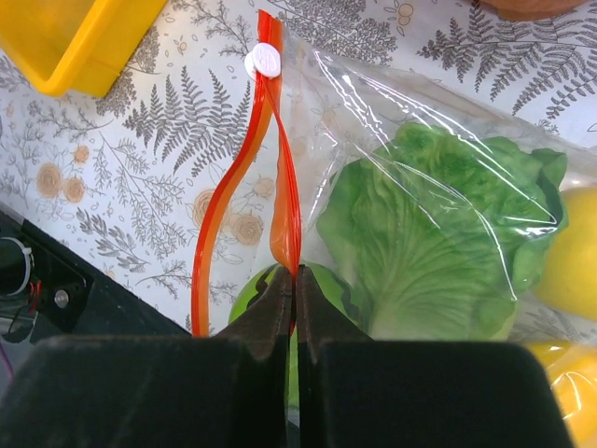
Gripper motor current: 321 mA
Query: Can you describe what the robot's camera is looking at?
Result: A clear plastic bag with a slider closure lies on a surface printed with ferns and flowers, and a leafy lettuce-like item shows through the plastic. Rounded yellow and green items sit nearby, with part of a plastic container in the top left corner. Dark gripper fingers reach in from the bottom edge, close to the bag's opening.
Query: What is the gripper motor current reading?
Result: 321 mA
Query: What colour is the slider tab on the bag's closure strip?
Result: White
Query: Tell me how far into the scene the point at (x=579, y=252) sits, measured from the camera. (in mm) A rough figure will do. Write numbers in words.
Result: Two hundred five millimetres
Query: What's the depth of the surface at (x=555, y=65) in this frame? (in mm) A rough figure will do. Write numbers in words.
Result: Two hundred forty-four millimetres
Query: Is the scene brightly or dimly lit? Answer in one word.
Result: Brightly
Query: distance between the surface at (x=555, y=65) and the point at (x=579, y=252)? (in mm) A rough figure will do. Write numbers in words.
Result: One hundred thirty millimetres
